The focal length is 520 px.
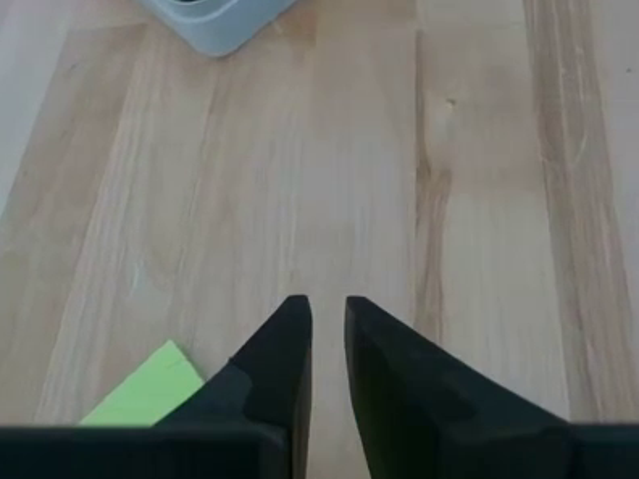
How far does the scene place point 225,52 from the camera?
0.815 feet

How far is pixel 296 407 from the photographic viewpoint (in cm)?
6.7

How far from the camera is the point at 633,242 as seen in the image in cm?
18.8

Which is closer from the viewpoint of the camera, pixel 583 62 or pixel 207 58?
pixel 583 62

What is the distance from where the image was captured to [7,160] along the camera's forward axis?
24.4cm

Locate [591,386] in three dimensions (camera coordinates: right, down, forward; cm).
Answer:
(8.5, 4.6, 17.0)

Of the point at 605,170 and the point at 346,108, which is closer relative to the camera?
the point at 605,170

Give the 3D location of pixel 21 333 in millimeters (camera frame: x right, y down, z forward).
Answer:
(-121, 38, 204)

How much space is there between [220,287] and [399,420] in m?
0.137

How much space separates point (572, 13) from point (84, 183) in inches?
9.03

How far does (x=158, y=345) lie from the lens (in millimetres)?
195

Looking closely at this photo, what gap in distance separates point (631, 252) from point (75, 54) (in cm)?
27.3

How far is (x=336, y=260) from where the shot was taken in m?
0.200

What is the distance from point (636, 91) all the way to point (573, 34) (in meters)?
0.037

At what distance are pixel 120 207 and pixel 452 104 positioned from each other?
14.9cm

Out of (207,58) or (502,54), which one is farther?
(207,58)

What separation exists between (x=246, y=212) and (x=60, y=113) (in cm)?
11.9

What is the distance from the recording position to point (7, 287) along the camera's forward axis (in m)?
0.214

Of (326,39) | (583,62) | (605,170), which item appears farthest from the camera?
(326,39)

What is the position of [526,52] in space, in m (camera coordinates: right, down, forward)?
(0.088, -0.080, 0.228)

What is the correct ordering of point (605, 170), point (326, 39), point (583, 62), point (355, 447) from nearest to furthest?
point (355, 447)
point (605, 170)
point (583, 62)
point (326, 39)

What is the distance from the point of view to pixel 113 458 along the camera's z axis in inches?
1.38

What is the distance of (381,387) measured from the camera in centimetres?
8.1
